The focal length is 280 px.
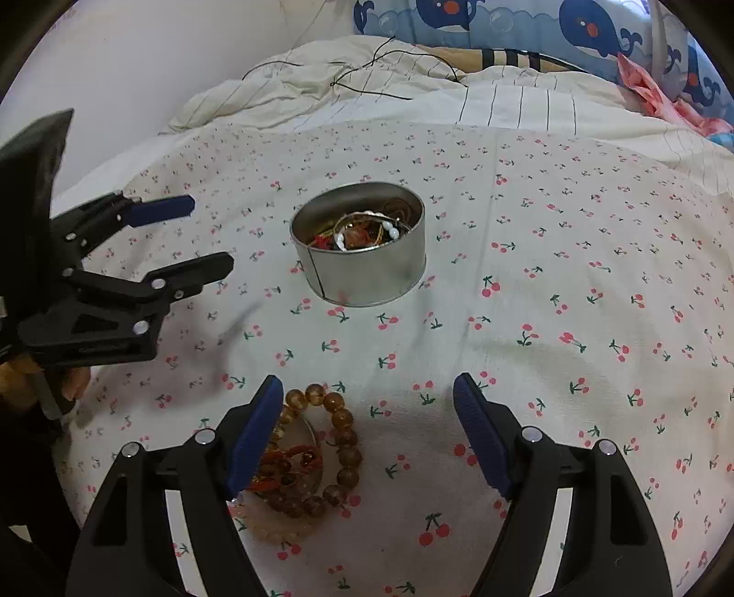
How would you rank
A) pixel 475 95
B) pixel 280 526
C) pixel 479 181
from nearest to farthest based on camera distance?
pixel 280 526
pixel 479 181
pixel 475 95

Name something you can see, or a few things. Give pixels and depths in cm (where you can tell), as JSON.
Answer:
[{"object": "round metal tin", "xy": [363, 271], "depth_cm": 17.3}, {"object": "amber bead bracelet", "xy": [342, 441]}, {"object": "cherry-print sheet", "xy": [551, 322], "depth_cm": 14.5}]

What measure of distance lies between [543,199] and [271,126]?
0.65 m

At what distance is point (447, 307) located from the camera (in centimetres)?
17.3

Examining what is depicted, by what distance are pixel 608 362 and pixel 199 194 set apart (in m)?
0.54

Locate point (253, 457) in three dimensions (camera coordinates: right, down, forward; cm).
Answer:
(-3.7, 4.8, 7.6)

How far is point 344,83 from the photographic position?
0.58 metres

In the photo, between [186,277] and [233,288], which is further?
[233,288]

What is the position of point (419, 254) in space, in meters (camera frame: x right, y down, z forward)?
(0.035, -0.037, 0.188)

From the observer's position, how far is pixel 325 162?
0.34m

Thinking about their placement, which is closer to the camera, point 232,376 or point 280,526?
point 280,526

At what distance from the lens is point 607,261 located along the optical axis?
0.16 m

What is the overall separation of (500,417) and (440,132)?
0.42 metres

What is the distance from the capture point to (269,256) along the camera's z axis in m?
0.24

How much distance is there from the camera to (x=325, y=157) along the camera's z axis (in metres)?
0.36

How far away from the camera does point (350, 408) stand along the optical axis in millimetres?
151

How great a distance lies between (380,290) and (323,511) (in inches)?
5.42

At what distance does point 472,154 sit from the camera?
0.29m
